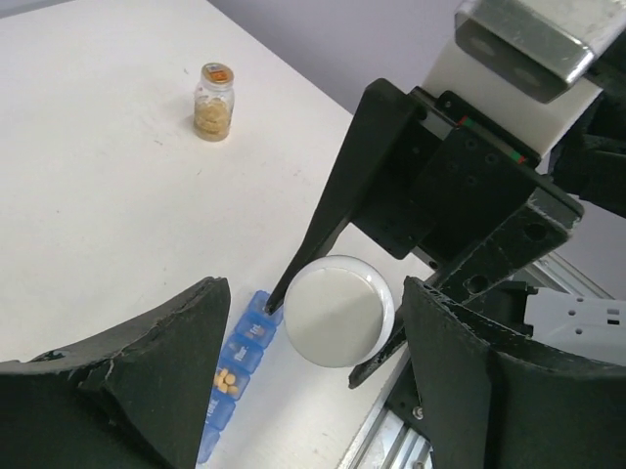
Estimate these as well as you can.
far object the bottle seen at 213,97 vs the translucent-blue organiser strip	The bottle
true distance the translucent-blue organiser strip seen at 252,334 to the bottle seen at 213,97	0.291 metres
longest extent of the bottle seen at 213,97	0.101 metres
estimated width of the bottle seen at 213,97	0.049 metres
